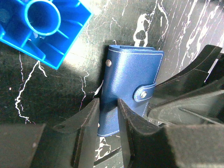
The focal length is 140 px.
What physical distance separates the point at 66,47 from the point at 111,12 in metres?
0.072

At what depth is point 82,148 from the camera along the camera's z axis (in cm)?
6.1

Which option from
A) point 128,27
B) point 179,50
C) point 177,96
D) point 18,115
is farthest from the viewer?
point 179,50

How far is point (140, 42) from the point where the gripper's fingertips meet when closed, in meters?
0.076

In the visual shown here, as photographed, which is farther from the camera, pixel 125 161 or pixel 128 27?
pixel 128 27

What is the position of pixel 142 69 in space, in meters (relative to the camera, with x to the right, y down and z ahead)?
(0.035, -0.017, 0.146)

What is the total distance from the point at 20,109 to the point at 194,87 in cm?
20.6

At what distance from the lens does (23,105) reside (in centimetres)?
10.4

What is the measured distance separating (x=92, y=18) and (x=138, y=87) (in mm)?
88

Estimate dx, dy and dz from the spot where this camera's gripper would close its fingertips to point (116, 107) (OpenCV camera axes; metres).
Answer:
(0.010, 0.007, 0.003)

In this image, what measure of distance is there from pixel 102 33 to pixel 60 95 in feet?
0.216

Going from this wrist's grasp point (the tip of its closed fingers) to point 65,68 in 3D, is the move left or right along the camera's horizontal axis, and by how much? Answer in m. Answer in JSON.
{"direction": "left", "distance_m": 0.034}

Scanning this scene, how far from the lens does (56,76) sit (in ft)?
0.365

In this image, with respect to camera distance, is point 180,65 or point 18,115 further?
point 180,65

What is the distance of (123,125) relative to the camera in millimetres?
92

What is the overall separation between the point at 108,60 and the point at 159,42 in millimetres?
87

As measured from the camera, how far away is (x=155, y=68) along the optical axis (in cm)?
15.9

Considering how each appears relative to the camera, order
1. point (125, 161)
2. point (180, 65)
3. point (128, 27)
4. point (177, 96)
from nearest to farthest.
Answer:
point (125, 161)
point (128, 27)
point (177, 96)
point (180, 65)

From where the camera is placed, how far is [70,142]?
4.8cm

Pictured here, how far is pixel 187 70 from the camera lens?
0.187 meters

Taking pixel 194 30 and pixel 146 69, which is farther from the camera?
pixel 194 30

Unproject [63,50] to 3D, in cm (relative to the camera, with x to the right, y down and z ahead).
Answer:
(-2.2, -1.7, 6.5)

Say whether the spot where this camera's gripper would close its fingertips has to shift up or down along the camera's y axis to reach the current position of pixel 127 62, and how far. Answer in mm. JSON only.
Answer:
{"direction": "up", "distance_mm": 39}

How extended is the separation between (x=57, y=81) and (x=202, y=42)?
0.916 ft

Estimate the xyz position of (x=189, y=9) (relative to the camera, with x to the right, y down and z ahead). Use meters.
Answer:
(0.111, -0.105, 0.187)

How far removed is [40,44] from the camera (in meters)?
0.079

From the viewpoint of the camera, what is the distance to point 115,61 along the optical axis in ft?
0.409
